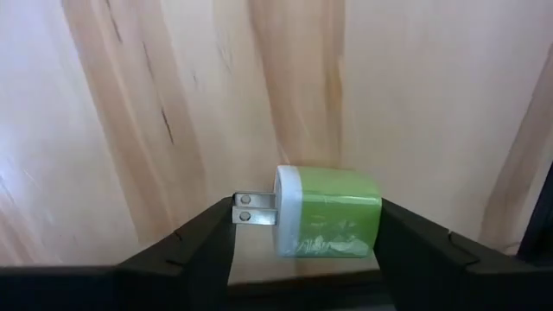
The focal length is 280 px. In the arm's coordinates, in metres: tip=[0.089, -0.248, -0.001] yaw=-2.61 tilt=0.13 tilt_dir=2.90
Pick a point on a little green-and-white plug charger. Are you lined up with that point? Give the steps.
Little green-and-white plug charger: pixel (328, 212)
Where the gripper would land: (304, 206)
Offset right in the image ≈ 0.004 m
Offset up in the image ≈ 0.011 m (measured parallel to the ground, though from here the point appears below the landing spot)
Image right, in the arm's axes = (cos(yaw), sin(yaw)) = (cos(-2.61), sin(-2.61)) = (-0.862, -0.507)
Image up, in the arm's axes = (-sin(yaw), cos(yaw)) = (0.507, -0.862)
Move = offset right × image right + offset up × image up = 0.004 × (-0.862, -0.507) + 0.011 × (0.507, -0.862) = (0.002, -0.012) m
New position = tip + move = (0.089, -0.248) + (0.002, -0.012) = (0.091, -0.260) m
Length of the move = √(0.002² + (-0.012)²) = 0.012 m
Lined up (within 0.02 m)? 0.012 < 0.02, so yes
